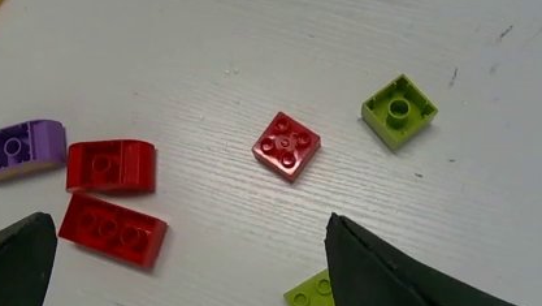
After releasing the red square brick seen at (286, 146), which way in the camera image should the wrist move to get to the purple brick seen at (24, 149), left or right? left
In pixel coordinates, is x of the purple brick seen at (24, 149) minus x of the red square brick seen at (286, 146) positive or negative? negative
